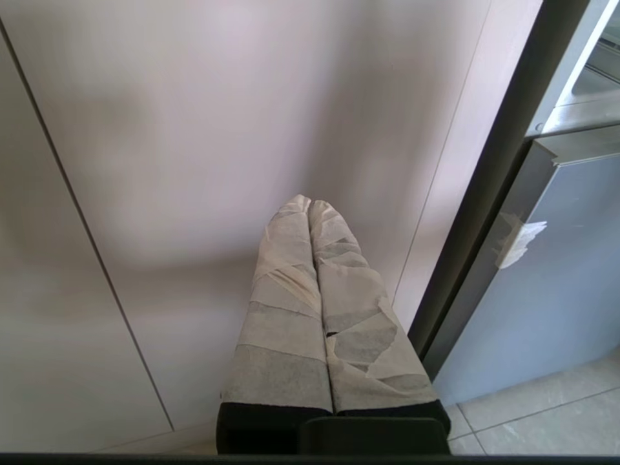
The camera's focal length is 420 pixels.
Which is closer to where the photo was taken from, the point at (349, 196) or the point at (203, 400)?
Options: the point at (349, 196) | the point at (203, 400)
Answer:
the point at (349, 196)
Which lies at a shorter distance from the camera: the point at (433, 216) or the point at (264, 30)?
Options: the point at (264, 30) | the point at (433, 216)
Answer:
the point at (264, 30)
depth of the point at (67, 50)
Options: 32.4 centimetres | 60.3 centimetres
Answer:
32.4 centimetres
Camera-to-point at (373, 44) range?
Options: 42.3 centimetres | 76.0 centimetres
Answer:
42.3 centimetres
The point at (84, 341) — depth?
Options: 57.3 centimetres | 32.1 centimetres
Answer:
57.3 centimetres
